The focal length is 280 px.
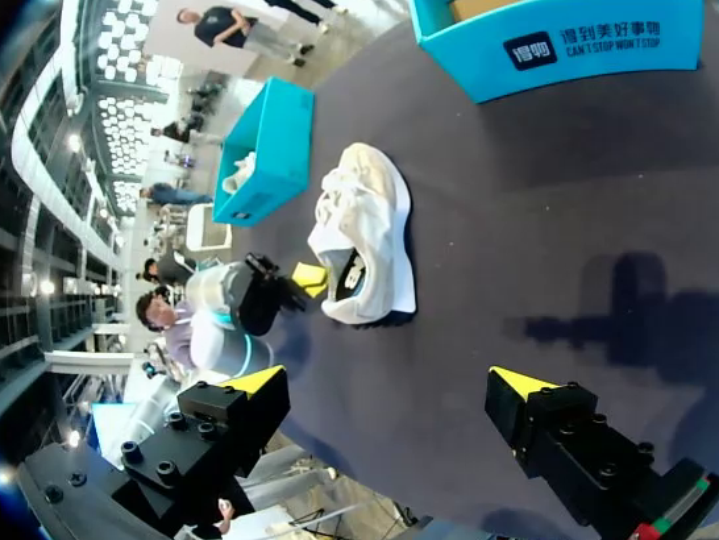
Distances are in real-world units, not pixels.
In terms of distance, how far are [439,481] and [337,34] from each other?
3.40m

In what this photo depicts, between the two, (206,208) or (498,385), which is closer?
(498,385)

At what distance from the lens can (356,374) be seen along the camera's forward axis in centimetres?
46.6

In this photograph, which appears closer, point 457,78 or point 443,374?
point 457,78

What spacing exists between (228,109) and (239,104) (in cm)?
74.1

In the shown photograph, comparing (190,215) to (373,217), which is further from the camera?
(190,215)

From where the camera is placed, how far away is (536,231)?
0.26 meters

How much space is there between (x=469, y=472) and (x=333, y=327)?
1.141 ft

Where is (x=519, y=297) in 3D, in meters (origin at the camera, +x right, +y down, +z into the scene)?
(0.180, 0.031, 0.275)

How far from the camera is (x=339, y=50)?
82.11 inches

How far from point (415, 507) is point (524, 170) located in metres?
0.56

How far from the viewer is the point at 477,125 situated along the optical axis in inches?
12.44

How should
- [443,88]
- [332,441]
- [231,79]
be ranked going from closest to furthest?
1. [443,88]
2. [332,441]
3. [231,79]

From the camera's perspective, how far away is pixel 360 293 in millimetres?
347

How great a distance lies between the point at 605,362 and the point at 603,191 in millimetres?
185

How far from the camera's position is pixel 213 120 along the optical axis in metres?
5.62

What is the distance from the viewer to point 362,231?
349 mm

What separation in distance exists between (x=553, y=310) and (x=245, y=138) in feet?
3.14

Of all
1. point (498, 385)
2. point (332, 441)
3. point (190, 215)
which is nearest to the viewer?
point (498, 385)

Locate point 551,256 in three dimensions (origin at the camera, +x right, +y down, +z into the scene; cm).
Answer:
(20.7, -1.5, 24.9)

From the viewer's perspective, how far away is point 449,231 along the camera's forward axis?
1.139 ft

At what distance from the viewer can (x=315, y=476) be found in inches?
68.38

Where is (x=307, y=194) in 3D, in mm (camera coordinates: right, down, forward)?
(-121, -172, 611)
